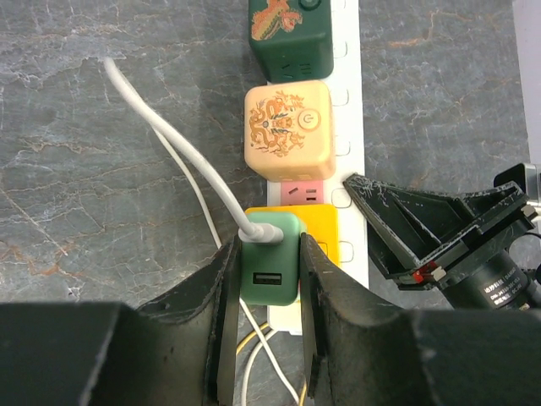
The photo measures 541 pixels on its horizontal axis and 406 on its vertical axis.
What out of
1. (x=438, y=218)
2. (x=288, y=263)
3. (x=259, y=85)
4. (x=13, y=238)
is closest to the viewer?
(x=288, y=263)

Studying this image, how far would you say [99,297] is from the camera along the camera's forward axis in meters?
0.227

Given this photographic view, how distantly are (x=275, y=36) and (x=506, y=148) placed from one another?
0.434m

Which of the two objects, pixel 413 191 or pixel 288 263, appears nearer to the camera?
pixel 288 263

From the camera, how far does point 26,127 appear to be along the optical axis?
0.716 ft

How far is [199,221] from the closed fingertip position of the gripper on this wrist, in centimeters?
13.0

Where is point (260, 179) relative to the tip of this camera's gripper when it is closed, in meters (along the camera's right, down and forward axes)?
(-0.011, -0.040, 0.144)

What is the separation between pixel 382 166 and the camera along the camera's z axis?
364mm

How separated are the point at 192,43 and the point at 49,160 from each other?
0.145 meters

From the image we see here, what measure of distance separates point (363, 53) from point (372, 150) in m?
0.112

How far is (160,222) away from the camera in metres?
0.251

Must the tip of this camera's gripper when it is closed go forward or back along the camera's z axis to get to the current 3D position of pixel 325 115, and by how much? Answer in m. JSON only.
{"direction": "forward", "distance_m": 0.057}

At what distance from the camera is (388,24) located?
0.394 m

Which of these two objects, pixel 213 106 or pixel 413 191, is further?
pixel 213 106

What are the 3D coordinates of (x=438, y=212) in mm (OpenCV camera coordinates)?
(120, 6, 242)

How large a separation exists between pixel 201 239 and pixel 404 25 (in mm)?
362

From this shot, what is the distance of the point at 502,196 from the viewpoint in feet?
0.771

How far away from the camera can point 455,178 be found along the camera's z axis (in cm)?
42.0

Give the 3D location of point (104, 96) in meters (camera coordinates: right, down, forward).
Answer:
(-0.126, -0.080, 0.242)

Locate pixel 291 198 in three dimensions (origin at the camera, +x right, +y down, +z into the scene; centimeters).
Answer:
(1.2, -0.4, 25.4)

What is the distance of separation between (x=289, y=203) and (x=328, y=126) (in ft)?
0.231

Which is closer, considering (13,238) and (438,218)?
(13,238)

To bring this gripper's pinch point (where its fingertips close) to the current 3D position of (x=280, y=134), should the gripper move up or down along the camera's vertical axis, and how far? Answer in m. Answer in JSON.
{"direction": "up", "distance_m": 0.063}

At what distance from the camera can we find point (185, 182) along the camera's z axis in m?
0.263

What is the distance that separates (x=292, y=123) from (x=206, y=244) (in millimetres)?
120

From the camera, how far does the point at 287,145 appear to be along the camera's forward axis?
0.208 m

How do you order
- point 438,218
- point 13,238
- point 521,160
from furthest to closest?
1. point 521,160
2. point 438,218
3. point 13,238
